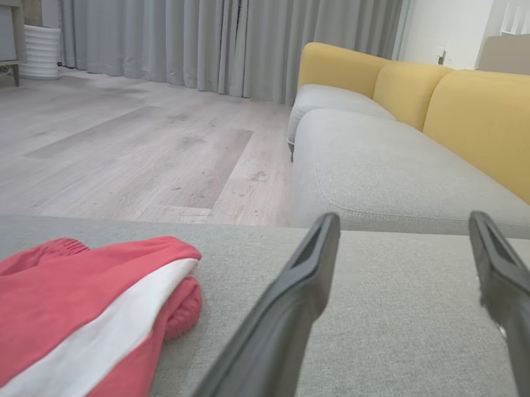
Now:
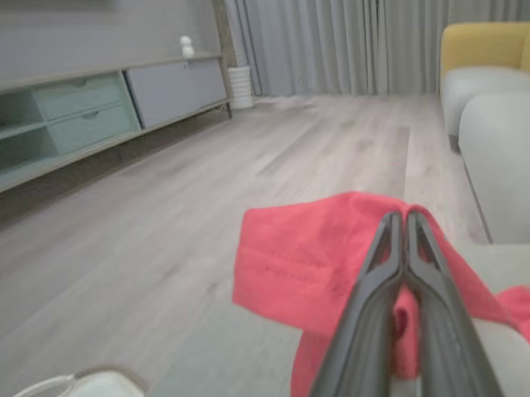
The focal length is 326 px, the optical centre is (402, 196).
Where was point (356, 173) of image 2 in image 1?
[168, 169]
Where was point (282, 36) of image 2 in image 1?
[115, 6]
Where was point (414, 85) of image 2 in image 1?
[272, 93]
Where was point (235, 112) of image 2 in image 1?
[26, 79]
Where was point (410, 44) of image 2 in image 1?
[272, 52]
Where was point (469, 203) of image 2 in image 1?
[289, 211]
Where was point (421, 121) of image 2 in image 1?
[268, 128]
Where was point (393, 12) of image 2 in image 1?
[256, 15]
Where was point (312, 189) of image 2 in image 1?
[101, 179]
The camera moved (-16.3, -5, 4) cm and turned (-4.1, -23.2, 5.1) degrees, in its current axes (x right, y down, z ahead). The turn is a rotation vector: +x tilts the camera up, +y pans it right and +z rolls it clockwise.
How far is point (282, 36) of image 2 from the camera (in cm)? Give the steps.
Same point in image 1: (115, 6)
Lens distortion: too large to triangulate
Depth ~ 329.5 cm
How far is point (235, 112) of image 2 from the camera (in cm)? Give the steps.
Same point in image 1: (26, 79)
Lens distortion: too large to triangulate
Depth ~ 287.2 cm
